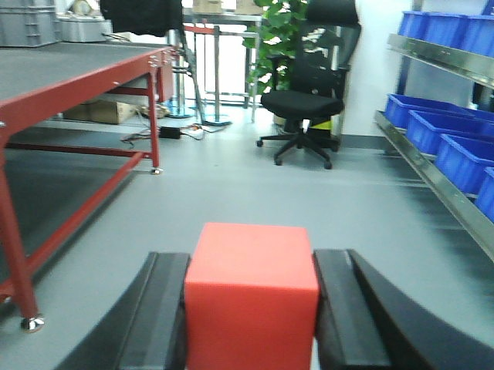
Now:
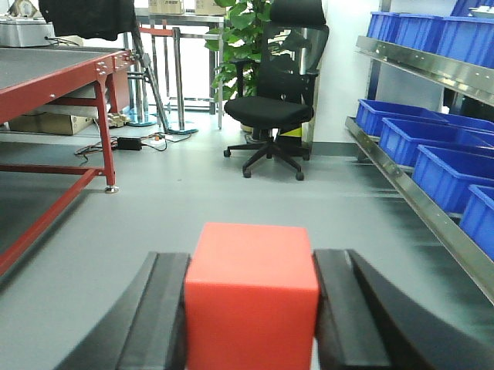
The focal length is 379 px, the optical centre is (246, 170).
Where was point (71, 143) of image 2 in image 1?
[117, 131]
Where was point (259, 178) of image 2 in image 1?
[290, 166]
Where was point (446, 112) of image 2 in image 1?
[474, 108]
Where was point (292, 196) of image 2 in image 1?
[321, 183]
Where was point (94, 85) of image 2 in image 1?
[146, 76]
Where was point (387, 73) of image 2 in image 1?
[417, 69]
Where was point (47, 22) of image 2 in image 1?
[105, 20]
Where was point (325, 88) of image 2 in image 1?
[356, 83]
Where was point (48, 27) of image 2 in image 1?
[105, 24]
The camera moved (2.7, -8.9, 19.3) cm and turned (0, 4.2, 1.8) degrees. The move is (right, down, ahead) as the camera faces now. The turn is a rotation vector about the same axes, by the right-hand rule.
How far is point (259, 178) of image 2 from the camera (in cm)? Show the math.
In image 1: (290, 166)
Lens distortion: small
Corrected for the turn = (290, 166) rotated by (0, -4.2, -1.8) degrees = (262, 165)
Shift in y = 165 − 178 = -13 px
Pixels from centre = 165 − 170 = -5 px
Depth = (focal length × move down − pixels from centre × move ahead) ÷ shift = (379 × (-8.9) − (-5) × 19.3) ÷ (-13) = (-3373.1 − (-96.5)) ÷ (-13) = -3276.6 ÷ (-13) = 252.0 cm
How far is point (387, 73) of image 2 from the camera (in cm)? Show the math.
In image 1: (417, 69)
Lens distortion: small
Corrected for the turn = (417, 69) rotated by (0, -4.2, -1.8) degrees = (381, 67)
Shift in x = 381 − 387 = -6 px, too small to triangulate
Depth ≈ 266.5 cm
